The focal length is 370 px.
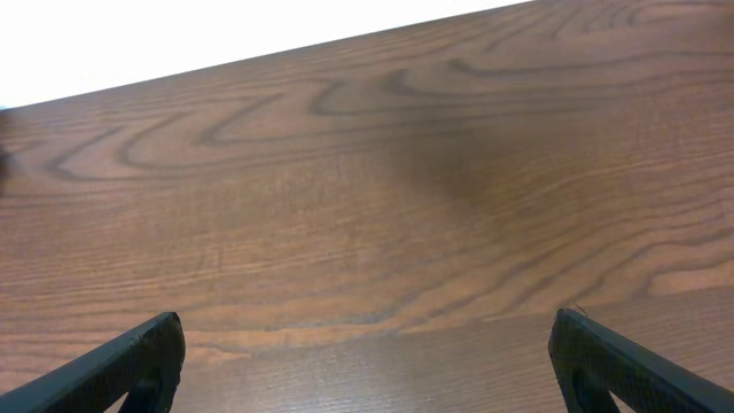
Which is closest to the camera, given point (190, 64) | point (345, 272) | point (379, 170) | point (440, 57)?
point (345, 272)

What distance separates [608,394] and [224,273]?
36.0 cm

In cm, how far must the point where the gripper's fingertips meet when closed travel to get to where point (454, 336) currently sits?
26.2

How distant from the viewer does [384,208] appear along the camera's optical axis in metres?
0.379

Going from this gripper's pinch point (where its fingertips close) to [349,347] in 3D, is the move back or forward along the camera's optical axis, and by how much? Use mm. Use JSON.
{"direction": "forward", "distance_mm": 243}

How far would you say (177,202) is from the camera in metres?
0.413

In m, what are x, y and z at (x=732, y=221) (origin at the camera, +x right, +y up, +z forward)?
(0.331, -0.015, 0.331)

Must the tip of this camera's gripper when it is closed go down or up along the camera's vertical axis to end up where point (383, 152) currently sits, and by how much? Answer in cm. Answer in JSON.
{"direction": "up", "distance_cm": 9.1}

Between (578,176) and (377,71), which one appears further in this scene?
(377,71)

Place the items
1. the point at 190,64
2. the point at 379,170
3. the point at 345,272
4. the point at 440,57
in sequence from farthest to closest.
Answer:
the point at 190,64, the point at 440,57, the point at 379,170, the point at 345,272

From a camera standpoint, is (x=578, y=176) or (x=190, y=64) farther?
(x=190, y=64)

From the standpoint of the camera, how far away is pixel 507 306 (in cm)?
33.2

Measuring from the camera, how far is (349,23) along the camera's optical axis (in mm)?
439

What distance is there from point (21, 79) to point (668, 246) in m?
0.729

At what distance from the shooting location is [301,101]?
43.6 cm

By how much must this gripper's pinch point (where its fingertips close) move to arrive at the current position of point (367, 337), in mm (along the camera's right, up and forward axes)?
(4, -86, 244)

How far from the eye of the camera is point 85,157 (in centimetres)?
45.0

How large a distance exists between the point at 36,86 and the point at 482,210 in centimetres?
56.0

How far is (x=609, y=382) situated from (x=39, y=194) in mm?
573

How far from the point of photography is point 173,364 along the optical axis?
9.3cm

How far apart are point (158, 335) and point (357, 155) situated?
0.330 metres

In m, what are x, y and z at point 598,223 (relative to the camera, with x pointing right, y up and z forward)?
(0.220, -0.017, 0.346)

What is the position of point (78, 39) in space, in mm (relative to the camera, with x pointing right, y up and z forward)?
(-316, 183, 408)

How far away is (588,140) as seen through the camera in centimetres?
37.5

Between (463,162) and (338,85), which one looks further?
(338,85)

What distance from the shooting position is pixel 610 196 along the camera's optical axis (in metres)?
0.353

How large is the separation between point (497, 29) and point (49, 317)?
1.924 feet
